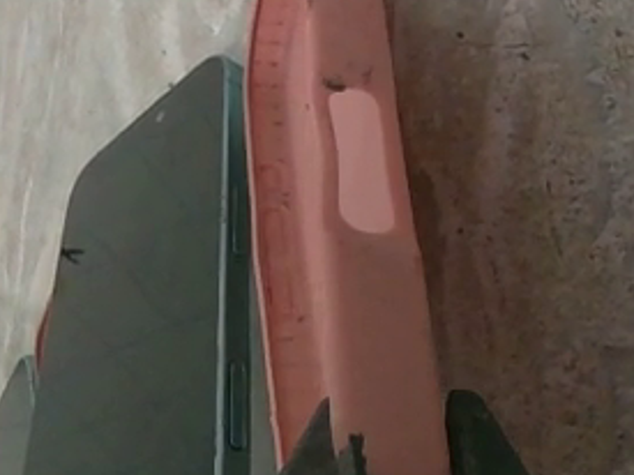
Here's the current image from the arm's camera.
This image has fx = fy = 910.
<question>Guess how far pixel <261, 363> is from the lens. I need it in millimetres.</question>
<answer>182</answer>
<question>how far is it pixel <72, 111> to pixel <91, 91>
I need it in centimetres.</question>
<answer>2.2</answer>
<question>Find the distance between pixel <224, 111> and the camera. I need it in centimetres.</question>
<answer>20.2</answer>
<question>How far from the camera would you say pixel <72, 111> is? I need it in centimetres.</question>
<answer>36.4</answer>
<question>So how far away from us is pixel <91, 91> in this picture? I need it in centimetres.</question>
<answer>34.7</answer>
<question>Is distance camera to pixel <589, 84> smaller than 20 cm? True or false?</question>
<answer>true</answer>
